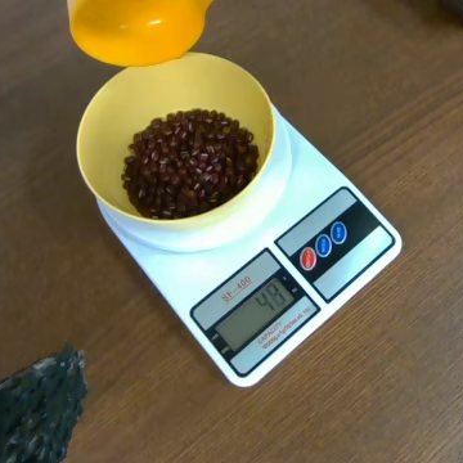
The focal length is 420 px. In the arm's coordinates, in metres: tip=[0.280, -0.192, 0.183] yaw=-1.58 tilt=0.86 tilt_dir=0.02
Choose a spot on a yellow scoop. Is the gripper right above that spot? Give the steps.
Yellow scoop: pixel (133, 32)
Going straight down, the gripper lands at: (292, 401)
Gap right in the picture: about -0.077 m
Gap up in the picture: about 0.165 m
Picture right, in the arm's axes = (cos(yaw), sin(yaw)) = (cos(-1.58), sin(-1.58)) = (-0.009, -1.000)
Picture up, in the arm's axes = (-sin(yaw), cos(yaw)) = (1.000, -0.009)
Move = gap right * picture right + gap up * picture up = -0.077 * (-0.009, -1.000) + 0.165 * (1.000, -0.009) = (0.166, 0.076) m
New position = tip + move = (0.280, -0.192) + (0.166, 0.076) = (0.446, -0.116) m
Length of the move = sqrt(0.166^2 + 0.076^2) = 0.183 m
Lined up (within 0.02 m)? 0.183 >= 0.02, so no
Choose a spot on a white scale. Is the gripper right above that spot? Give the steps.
White scale: pixel (252, 291)
Going straight down, the gripper lands at: (292, 401)
Gap right in the picture: about -0.026 m
Gap up in the picture: about 0.067 m
Picture right, in the arm's axes = (cos(yaw), sin(yaw)) = (cos(-1.58), sin(-1.58)) = (-0.009, -1.000)
Picture up, in the arm's axes = (-sin(yaw), cos(yaw)) = (1.000, -0.009)
Move = gap right * picture right + gap up * picture up = -0.026 * (-0.009, -1.000) + 0.067 * (1.000, -0.009) = (0.067, 0.025) m
New position = tip + move = (0.280, -0.192) + (0.067, 0.025) = (0.347, -0.167) m
Length of the move = sqrt(0.067^2 + 0.025^2) = 0.072 m
Lined up (within 0.02 m)? 0.072 >= 0.02, so no
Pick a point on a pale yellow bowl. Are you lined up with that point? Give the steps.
Pale yellow bowl: pixel (198, 81)
Going straight down, the gripper lands at: (292, 401)
Gap right in the picture: about -0.063 m
Gap up in the picture: about 0.201 m
Picture right, in the arm's axes = (cos(yaw), sin(yaw)) = (cos(-1.58), sin(-1.58)) = (-0.009, -1.000)
Picture up, in the arm's axes = (-sin(yaw), cos(yaw)) = (1.000, -0.009)
Move = gap right * picture right + gap up * picture up = -0.063 * (-0.009, -1.000) + 0.201 * (1.000, -0.009) = (0.202, 0.061) m
New position = tip + move = (0.280, -0.192) + (0.202, 0.061) = (0.482, -0.131) m
Length of the move = sqrt(0.202^2 + 0.061^2) = 0.211 m
Lined up (within 0.02 m)? 0.211 >= 0.02, so no
